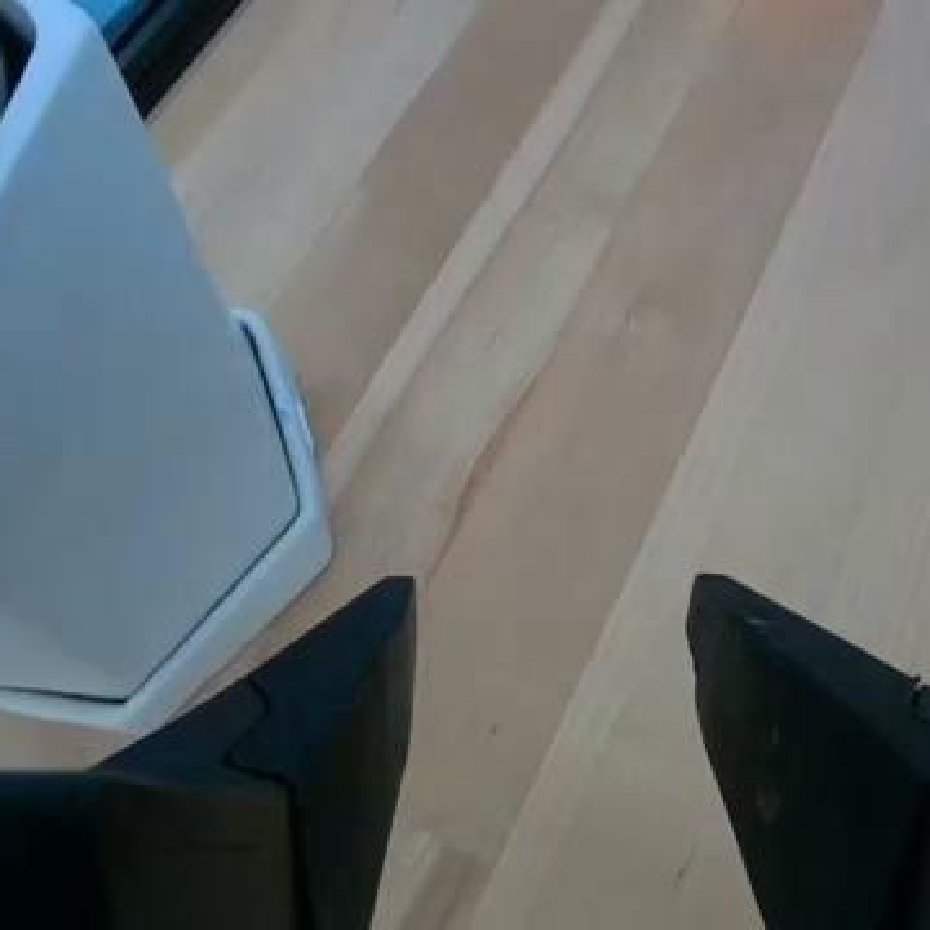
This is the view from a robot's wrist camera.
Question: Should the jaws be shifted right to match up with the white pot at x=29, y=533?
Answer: Nope

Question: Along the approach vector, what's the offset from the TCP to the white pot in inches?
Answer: 0.9 inches

